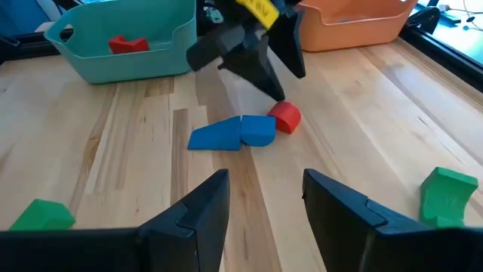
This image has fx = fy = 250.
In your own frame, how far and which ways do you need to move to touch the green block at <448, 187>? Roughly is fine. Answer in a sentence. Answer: In the tool frame, the green block at <448, 187> is offset from the fingertips by 16 centimeters right, 6 centimeters down and 8 centimeters forward.
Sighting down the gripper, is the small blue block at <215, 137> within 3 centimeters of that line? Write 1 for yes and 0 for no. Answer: 0
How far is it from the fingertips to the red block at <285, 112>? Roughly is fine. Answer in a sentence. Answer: The gap between the jaw tips and the red block at <285, 112> is about 18 centimeters.
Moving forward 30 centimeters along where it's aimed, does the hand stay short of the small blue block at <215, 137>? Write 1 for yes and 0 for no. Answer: 0
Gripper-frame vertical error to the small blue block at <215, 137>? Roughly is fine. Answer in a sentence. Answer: The up/down move of the end effector in its own frame that lines it up with the small blue block at <215, 137> is 4 centimeters down.
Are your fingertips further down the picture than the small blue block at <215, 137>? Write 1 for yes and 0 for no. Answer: 1.
